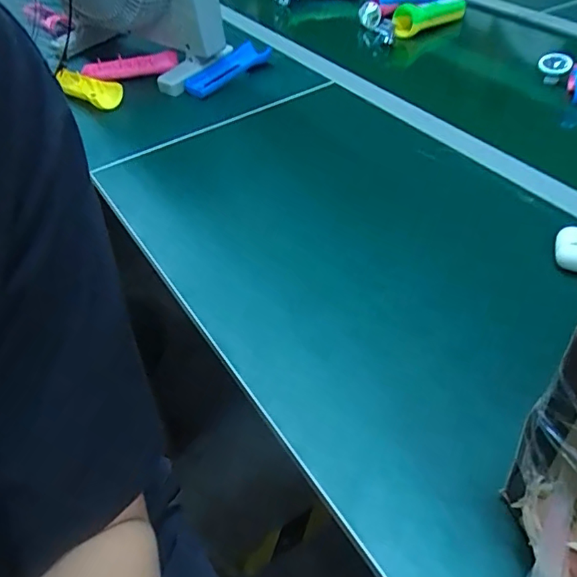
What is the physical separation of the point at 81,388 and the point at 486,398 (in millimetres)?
301

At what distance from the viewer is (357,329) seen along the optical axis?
470mm

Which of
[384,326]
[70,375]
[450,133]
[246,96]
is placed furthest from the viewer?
[246,96]

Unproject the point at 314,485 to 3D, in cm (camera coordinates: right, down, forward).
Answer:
(1.8, 14.1, 37.1)

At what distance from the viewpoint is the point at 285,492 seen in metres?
1.060

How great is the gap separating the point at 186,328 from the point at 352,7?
0.762 m

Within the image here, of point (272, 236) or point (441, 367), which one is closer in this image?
point (441, 367)

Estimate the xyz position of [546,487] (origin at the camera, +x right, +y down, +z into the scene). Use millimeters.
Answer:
(143, 111, 287)

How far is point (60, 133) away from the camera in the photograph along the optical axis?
21.4cm

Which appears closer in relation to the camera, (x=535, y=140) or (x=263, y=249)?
(x=263, y=249)

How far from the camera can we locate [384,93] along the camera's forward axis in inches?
31.93

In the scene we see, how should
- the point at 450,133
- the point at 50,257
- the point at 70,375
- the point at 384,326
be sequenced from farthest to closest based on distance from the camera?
1. the point at 450,133
2. the point at 384,326
3. the point at 70,375
4. the point at 50,257

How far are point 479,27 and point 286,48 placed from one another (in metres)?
0.597

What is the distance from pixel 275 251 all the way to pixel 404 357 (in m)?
0.199

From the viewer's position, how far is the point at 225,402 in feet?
3.553

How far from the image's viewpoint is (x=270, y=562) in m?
1.065

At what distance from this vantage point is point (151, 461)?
0.336 metres

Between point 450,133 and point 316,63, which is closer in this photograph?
point 450,133

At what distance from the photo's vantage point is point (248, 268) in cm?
54.9

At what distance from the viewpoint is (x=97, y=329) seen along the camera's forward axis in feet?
0.870

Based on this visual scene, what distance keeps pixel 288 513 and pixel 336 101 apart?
2.609 ft

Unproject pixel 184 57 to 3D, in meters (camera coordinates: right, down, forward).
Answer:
(-0.173, -0.386, 0.863)

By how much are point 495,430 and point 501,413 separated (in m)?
0.015
